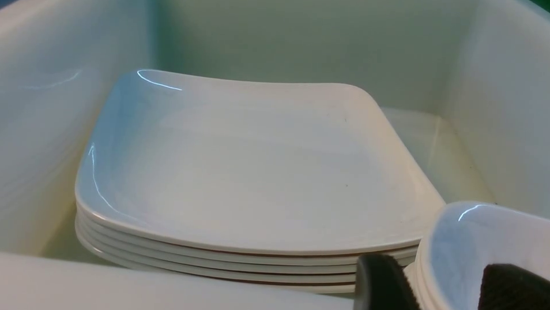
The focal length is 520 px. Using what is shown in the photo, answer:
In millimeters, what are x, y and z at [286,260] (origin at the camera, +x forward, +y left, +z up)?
(296, -7, -60)

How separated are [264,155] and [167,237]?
128 mm

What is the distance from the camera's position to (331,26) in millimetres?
518

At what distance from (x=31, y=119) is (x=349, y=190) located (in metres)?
0.211

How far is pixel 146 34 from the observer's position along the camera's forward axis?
1.651ft

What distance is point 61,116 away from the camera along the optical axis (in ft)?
1.146

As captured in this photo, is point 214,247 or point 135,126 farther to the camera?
point 135,126

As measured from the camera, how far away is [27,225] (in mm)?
312

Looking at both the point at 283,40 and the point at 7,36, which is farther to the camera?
the point at 283,40

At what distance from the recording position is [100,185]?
1.084ft

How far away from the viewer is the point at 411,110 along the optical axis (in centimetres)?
56.3

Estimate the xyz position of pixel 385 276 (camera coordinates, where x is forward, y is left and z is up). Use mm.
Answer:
(103, -22, -24)

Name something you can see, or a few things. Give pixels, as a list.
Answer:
- tub (51,301)

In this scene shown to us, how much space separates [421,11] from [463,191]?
17.9cm

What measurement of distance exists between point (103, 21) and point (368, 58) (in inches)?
10.33

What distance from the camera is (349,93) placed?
0.470 meters

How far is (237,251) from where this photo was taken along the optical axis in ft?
0.951
